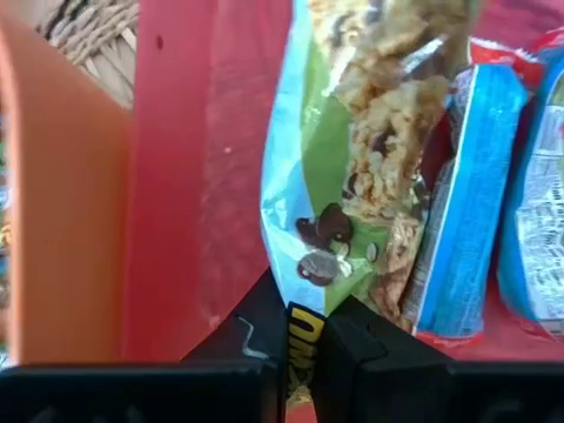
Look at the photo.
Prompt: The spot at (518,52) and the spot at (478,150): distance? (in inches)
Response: It comes to 2.1 in.

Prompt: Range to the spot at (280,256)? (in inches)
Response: Close to 3.1 in.

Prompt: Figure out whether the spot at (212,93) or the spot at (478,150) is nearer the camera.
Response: The spot at (478,150) sits closer.

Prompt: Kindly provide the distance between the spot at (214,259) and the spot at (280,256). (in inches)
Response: I get 4.7 in.

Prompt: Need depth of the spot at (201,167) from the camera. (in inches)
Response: I'd say 7.5 in.

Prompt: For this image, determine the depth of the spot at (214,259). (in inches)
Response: It's about 7.5 in away.

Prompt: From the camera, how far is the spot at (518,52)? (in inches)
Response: Around 6.8 in.

